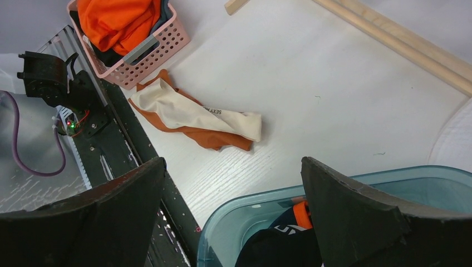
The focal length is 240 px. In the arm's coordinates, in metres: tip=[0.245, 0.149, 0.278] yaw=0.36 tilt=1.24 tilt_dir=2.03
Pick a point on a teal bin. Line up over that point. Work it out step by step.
Teal bin: pixel (433, 186)
Spot straight below the gripper: (273, 192)
Error right in the image ≈ 0.190 m
Error up in the image ≈ 0.003 m
Image right, in the arm's axes = (cos(yaw), sin(yaw)) = (cos(0.36), sin(0.36)) = (0.936, 0.352)
Image up, in the arm's axes = (-sin(yaw), cos(yaw)) = (-0.352, 0.936)
Move = error right · image right + error up · image up = 0.190 · (0.936, 0.352) + 0.003 · (-0.352, 0.936) = (0.177, 0.070) m
Target = tip + move = (0.245, 0.149) + (0.177, 0.070) = (0.422, 0.219) m
Distance to move = √(0.177² + 0.070²) = 0.190 m
Already lined up (within 0.02 m)? 0.190 ≥ 0.02, so no
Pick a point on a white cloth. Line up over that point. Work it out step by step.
White cloth: pixel (181, 113)
Spot straight below the gripper: (273, 192)
Error right in the image ≈ -0.173 m
Error up in the image ≈ 0.156 m
Image right, in the arm's axes = (cos(yaw), sin(yaw)) = (cos(0.36), sin(0.36)) = (0.936, 0.352)
Image up, in the arm's axes = (-sin(yaw), cos(yaw)) = (-0.352, 0.936)
Move = error right · image right + error up · image up = -0.173 · (0.936, 0.352) + 0.156 · (-0.352, 0.936) = (-0.217, 0.085) m
Target = tip + move = (0.245, 0.149) + (-0.217, 0.085) = (0.028, 0.234) m
Distance to move = √((-0.217)² + 0.085²) = 0.233 m
Already lined up (within 0.02 m)? 0.233 ≥ 0.02, so no
